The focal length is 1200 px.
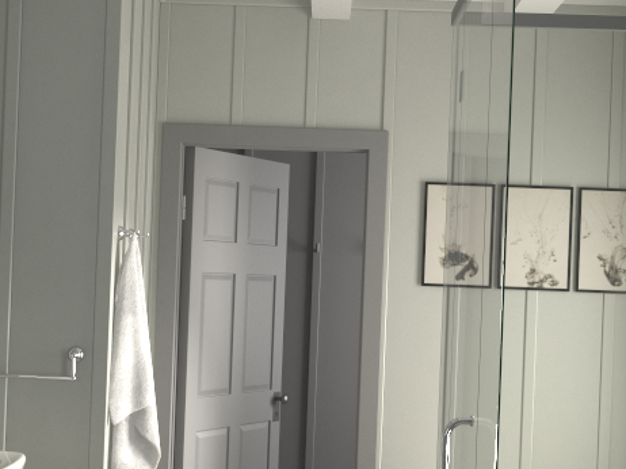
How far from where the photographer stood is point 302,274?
6.64 metres

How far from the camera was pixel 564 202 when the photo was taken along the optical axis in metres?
2.46

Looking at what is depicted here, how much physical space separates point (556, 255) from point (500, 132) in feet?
0.99

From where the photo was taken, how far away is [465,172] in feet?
10.5

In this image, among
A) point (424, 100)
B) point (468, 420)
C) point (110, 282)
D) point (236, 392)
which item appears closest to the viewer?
point (468, 420)

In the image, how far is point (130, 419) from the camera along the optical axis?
4.47m

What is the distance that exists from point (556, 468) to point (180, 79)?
3340 mm

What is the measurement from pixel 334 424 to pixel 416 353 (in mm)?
1439

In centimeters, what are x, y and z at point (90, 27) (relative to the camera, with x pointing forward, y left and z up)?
(435, 81, 75)

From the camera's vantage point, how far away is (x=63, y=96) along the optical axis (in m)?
4.34

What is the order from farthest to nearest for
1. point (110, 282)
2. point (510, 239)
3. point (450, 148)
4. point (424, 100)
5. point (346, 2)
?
point (424, 100)
point (346, 2)
point (110, 282)
point (450, 148)
point (510, 239)

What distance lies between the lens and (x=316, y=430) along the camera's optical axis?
6.61 meters

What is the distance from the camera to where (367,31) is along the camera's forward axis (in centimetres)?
537

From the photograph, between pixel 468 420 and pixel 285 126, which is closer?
pixel 468 420

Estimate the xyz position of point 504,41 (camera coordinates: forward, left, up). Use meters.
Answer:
(2.57, -0.41, 0.41)

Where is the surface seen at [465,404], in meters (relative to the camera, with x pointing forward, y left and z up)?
(2.99, -0.38, -0.42)

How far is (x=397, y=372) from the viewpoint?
531 cm

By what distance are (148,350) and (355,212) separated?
2404 mm

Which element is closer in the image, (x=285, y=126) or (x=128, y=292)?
(x=128, y=292)

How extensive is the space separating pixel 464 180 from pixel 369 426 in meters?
2.30

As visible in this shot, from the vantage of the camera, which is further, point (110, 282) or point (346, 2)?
point (346, 2)

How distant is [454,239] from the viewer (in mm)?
3393

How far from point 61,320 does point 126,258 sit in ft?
1.11
